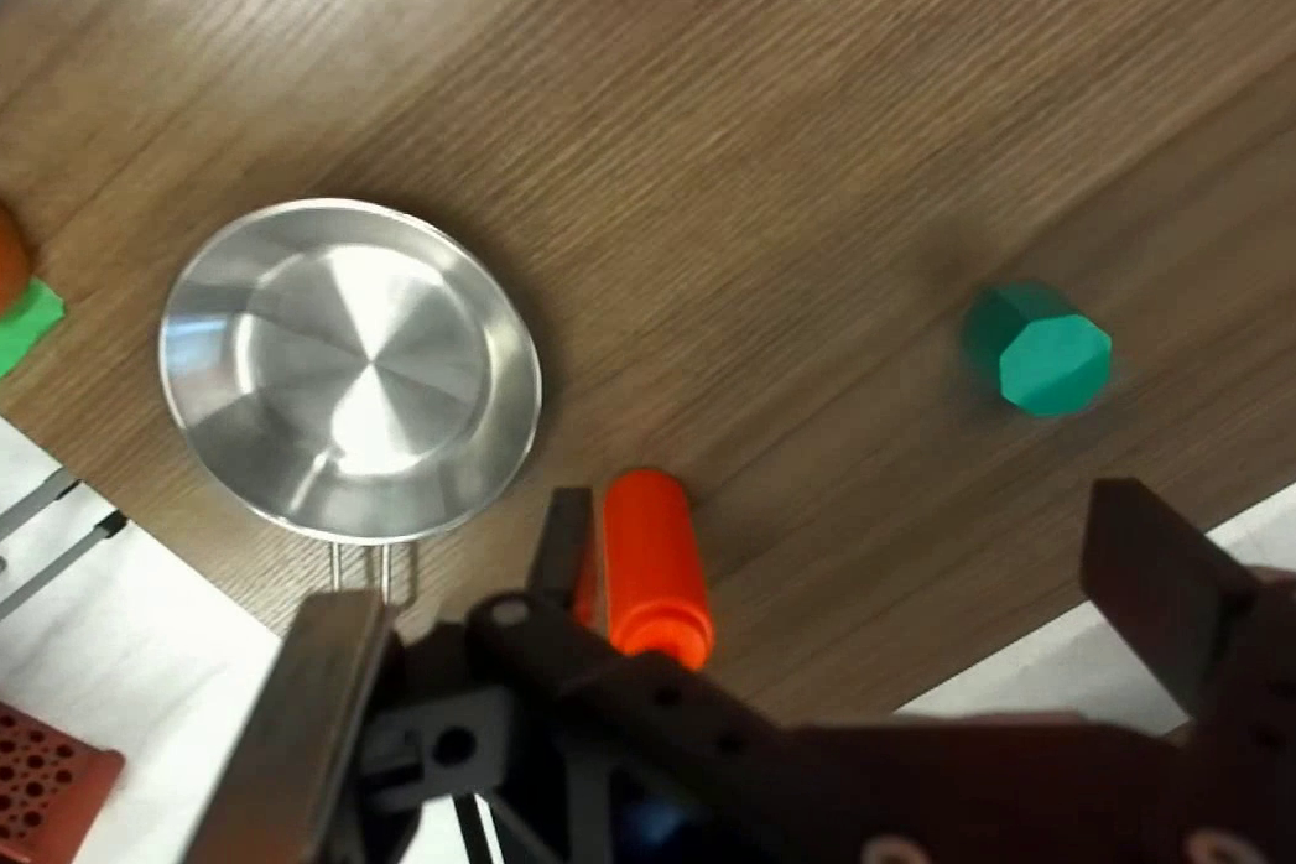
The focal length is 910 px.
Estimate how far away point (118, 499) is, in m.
0.379
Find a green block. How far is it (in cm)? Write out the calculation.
Position in the image: (1036, 348)
Edges: (976, 298), (1092, 398)
Apparent span = sqrt((1092 - 976)**2 + (398 - 298)**2) = 153 px
True span ~ 5.6 cm
Depth = focal length * true span / apparent span = 910 * 5.6 / 153 = 33.3 cm
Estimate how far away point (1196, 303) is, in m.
0.352
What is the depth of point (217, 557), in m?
0.393
